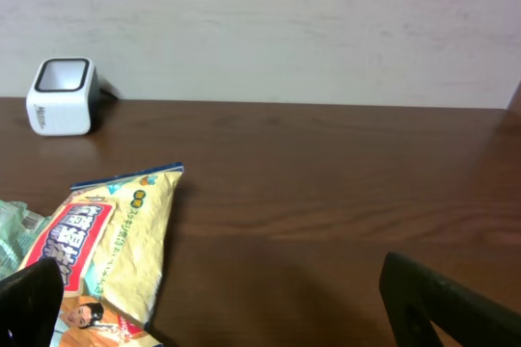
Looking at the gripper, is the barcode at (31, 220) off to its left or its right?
left
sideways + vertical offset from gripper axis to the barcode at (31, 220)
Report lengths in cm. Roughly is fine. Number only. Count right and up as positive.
-18, -9
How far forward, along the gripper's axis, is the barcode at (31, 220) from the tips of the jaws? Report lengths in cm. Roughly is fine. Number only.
18
